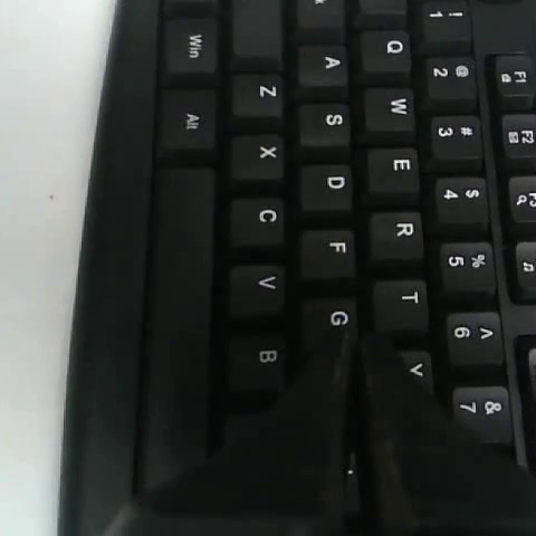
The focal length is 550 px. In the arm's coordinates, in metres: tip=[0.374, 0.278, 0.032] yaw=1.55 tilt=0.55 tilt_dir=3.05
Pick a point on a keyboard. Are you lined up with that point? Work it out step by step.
Keyboard: pixel (317, 168)
Where the gripper would land: (348, 393)
Offset right in the picture ≈ -0.009 m
Offset up in the picture ≈ 0.061 m
Picture right, in the arm's axes = (cos(yaw), sin(yaw)) = (cos(1.55), sin(1.55)) = (0.021, 1.000)
Picture up, in the arm's axes = (-sin(yaw), cos(yaw)) = (-1.000, 0.021)
Move = offset right × picture right + offset up × picture up = -0.009 × (0.021, 1.000) + 0.061 × (-1.000, 0.021) = (-0.061, -0.008) m
Target = tip + move = (0.374, 0.278) + (-0.061, -0.008) = (0.313, 0.270) m
Distance to move = √((-0.061)² + (-0.008)²) = 0.062 m
Lined up (within 0.02 m)? 0.062 ≥ 0.02, so no
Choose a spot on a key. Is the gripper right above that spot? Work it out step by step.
Key: pixel (190, 50)
Where the gripper would land: (348, 393)
Offset right in the picture ≈ -0.047 m
Offset up in the picture ≈ 0.096 m
Picture right, in the arm's axes = (cos(yaw), sin(yaw)) = (cos(1.55), sin(1.55)) = (0.021, 1.000)
Picture up, in the arm's axes = (-sin(yaw), cos(yaw)) = (-1.000, 0.021)
Move = offset right × picture right + offset up × picture up = -0.047 × (0.021, 1.000) + 0.096 × (-1.000, 0.021) = (-0.097, -0.045) m
Target = tip + move = (0.374, 0.278) + (-0.097, -0.045) = (0.277, 0.233) m
Distance to move = √((-0.097)² + (-0.045)²) = 0.107 m
Lined up (within 0.02 m)? 0.107 ≥ 0.02, so no
